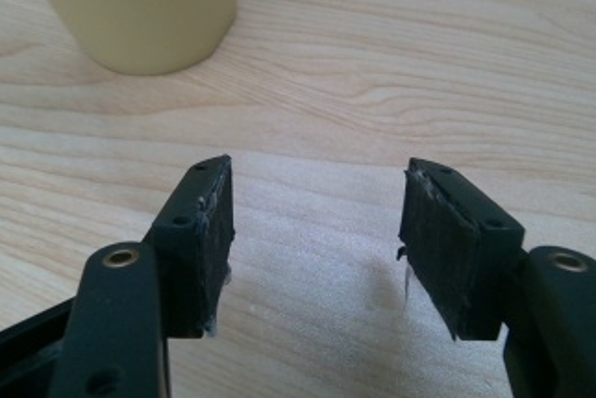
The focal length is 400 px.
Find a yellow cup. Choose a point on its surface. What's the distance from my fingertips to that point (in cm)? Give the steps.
Where the fingertips would meet: at (318, 199), depth ≈ 11.2 cm
Yellow cup: at (143, 4), depth ≈ 13.8 cm
Ahead = object depth - fingertip depth = 13.8 - 11.2 = 2.6 cm
Right of the fingertips ≈ -5.8 cm
Down from the fingertips ≈ -6.5 cm
Straight-line distance = √(ahead² + right² + down²) = √(2.6² + (-5.8)² + (-6.5)²) = 9.1 cm
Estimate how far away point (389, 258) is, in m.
0.122
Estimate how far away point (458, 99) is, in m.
0.156
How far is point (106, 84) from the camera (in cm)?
16.6
